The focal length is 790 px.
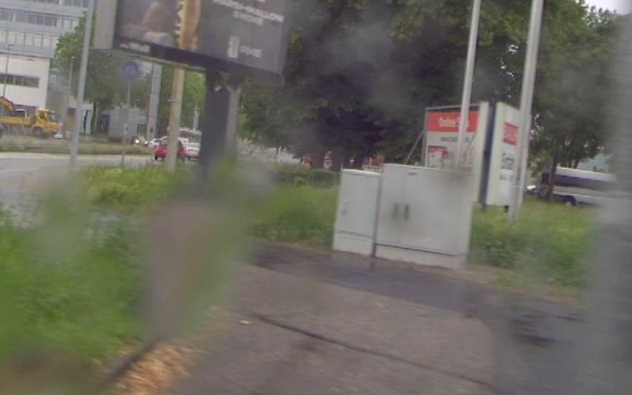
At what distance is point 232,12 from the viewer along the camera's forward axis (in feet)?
43.4

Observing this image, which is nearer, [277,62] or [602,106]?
[277,62]

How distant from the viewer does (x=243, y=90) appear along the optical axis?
1359 centimetres

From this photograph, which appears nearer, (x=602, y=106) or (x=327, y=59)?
(x=602, y=106)

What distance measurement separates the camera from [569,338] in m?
7.09

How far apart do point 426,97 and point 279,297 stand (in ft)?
104

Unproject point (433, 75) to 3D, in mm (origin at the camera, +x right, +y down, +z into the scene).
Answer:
(5970, -5960, 39731)

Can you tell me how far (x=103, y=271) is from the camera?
6.55m

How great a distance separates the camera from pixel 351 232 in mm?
11113

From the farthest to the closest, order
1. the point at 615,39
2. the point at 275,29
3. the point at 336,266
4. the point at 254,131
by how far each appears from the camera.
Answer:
the point at 254,131 > the point at 615,39 > the point at 275,29 > the point at 336,266

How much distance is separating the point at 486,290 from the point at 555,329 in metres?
1.94

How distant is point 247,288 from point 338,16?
3869 cm

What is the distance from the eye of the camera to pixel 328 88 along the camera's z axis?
42.5m

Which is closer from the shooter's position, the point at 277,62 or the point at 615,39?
the point at 277,62

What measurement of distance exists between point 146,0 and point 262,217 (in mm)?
4094

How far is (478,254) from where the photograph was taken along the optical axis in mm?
12233

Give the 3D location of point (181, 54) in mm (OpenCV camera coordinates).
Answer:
(-2104, -2160, 12393)

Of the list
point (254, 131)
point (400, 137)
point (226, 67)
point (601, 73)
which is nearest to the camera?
point (226, 67)

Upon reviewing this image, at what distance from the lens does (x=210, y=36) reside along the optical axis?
13.1 meters

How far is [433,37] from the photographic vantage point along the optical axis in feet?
130

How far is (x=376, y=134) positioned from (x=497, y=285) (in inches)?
1257

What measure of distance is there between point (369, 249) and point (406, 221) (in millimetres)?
670

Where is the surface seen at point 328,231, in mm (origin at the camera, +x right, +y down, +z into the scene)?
(200, 500, 12326)
